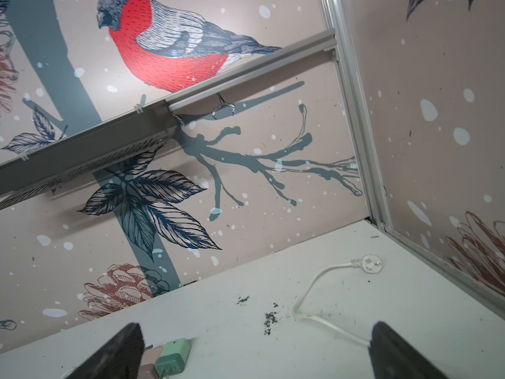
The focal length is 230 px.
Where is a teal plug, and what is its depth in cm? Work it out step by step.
Location: (169, 365)
Edges: (161, 353), (185, 364)
Apparent size = √((185 - 161)² + (364 - 353)²) = 26 px
Physical size ≈ 4.4 cm
Distance = focal length · physical size / apparent size = 230 · 4.4 / 26 = 38.9 cm
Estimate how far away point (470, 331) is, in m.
0.273
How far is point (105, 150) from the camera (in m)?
0.415
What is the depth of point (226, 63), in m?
0.538
